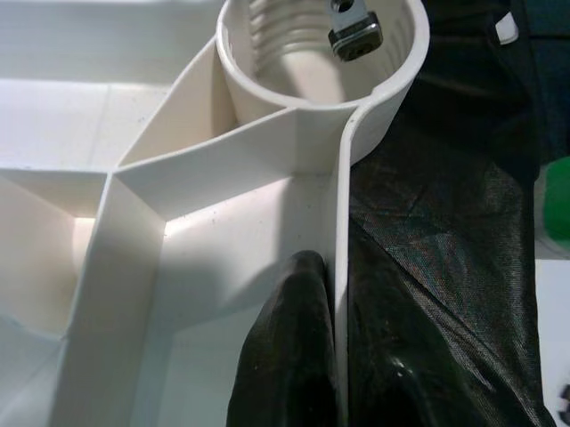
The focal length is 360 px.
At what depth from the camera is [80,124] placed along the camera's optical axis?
156mm

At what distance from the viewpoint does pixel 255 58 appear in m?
0.136

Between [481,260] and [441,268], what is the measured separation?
15mm

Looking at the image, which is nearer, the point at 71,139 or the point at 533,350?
the point at 533,350

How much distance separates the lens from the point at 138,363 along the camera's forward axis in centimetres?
11.3

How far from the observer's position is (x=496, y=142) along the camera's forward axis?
0.438ft

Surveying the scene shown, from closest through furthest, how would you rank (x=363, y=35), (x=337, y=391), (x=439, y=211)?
(x=337, y=391) < (x=363, y=35) < (x=439, y=211)

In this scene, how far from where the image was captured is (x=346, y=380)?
2.56 inches

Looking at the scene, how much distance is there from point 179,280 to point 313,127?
69mm

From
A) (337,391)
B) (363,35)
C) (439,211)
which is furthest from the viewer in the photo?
(439,211)

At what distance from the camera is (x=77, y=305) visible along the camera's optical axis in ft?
0.324

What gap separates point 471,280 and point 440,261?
0.011 m

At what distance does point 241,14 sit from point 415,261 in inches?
3.79

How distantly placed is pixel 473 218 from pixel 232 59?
0.096m

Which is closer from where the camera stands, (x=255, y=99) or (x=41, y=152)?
(x=255, y=99)

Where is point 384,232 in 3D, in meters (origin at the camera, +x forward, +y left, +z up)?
(0.118, -0.031, -0.007)

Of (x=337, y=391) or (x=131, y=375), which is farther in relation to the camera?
(x=131, y=375)

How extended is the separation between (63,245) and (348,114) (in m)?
0.113

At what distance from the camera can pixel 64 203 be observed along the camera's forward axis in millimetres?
130

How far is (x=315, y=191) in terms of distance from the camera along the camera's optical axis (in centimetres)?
12.2

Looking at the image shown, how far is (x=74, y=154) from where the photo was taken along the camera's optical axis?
5.88 inches

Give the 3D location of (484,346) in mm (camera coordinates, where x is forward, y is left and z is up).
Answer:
(106, -58, -40)

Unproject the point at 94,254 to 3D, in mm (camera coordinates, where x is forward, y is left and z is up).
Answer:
(106, 58, -13)
